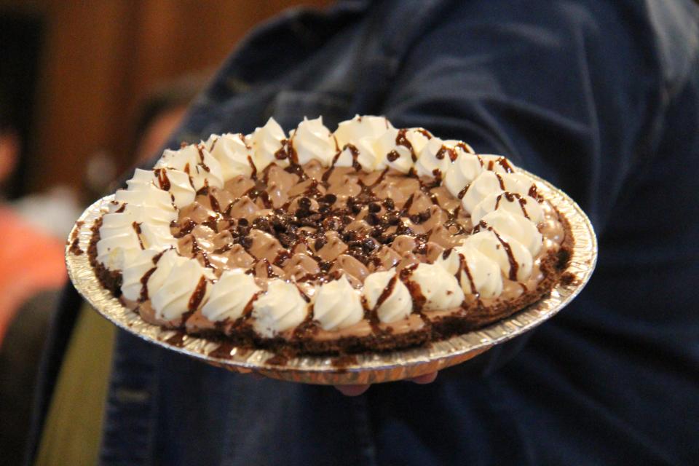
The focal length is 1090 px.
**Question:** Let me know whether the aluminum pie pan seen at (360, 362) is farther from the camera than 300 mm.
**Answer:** yes

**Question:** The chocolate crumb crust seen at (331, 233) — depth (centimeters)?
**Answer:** 53.1 cm

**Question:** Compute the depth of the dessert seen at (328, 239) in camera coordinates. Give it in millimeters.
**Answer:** 525 mm

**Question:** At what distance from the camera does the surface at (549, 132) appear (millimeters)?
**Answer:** 635 mm

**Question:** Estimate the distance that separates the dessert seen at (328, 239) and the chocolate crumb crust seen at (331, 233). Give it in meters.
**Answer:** 0.006 m

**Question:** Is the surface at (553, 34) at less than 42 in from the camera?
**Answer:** yes

